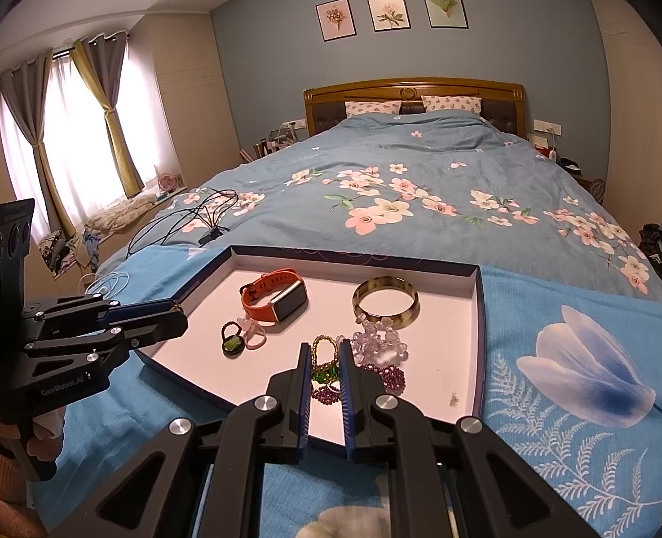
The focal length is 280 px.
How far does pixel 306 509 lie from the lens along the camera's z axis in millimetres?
116

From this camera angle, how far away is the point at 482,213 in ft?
1.898

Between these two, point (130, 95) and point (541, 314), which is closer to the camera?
point (541, 314)

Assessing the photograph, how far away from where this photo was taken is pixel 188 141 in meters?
2.134

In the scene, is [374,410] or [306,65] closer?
[374,410]

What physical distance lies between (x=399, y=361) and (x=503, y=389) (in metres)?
0.086

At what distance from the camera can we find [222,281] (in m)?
0.335

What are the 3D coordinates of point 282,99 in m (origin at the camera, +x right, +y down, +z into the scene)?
(-0.448, -1.615, 2.244)

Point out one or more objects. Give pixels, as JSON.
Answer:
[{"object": "green-and-gold bead strand", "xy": [324, 359]}]

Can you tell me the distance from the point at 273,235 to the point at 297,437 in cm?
51.3

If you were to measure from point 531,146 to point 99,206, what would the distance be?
3.272 meters

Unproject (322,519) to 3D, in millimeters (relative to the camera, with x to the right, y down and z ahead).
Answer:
(-4, 143, 110)

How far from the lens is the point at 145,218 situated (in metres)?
1.884

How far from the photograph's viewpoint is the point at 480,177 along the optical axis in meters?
0.828

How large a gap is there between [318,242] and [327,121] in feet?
6.575

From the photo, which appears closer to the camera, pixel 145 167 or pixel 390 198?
pixel 390 198

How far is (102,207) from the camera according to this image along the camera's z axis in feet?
5.876

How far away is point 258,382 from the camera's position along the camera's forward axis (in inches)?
7.94
